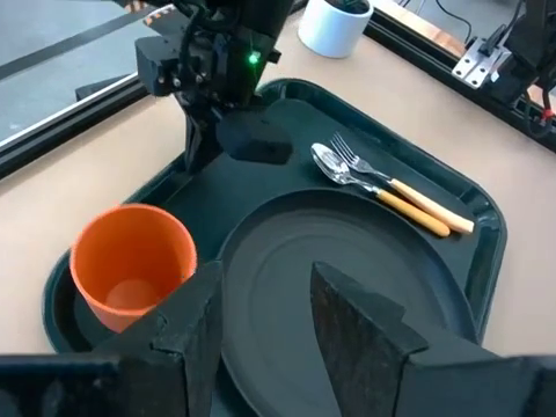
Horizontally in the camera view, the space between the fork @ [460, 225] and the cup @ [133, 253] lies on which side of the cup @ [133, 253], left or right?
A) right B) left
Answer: A) right
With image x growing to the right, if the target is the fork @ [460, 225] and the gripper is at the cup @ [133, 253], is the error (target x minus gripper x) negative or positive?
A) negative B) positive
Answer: B) positive
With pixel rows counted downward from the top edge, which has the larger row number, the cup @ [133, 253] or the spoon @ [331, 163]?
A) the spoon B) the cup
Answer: B) the cup
